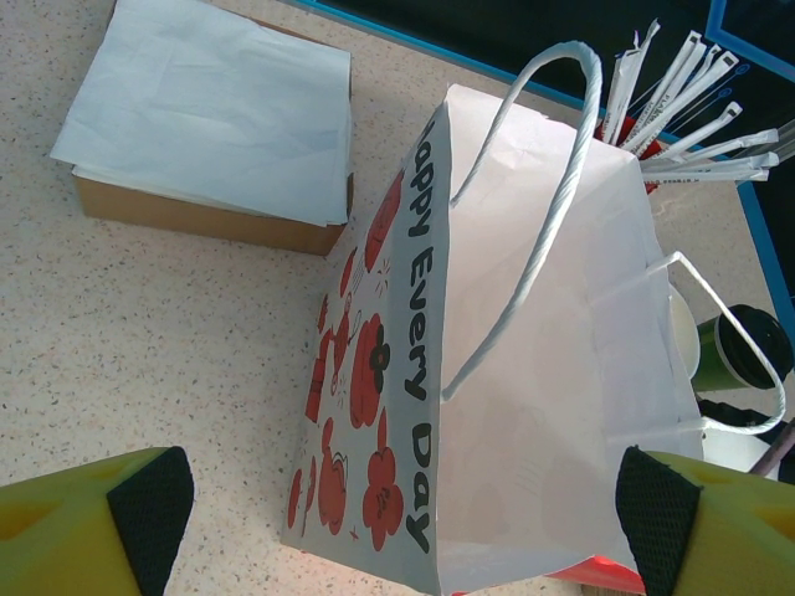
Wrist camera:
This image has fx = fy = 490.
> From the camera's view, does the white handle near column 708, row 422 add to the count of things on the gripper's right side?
yes
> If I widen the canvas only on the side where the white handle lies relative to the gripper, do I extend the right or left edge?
right
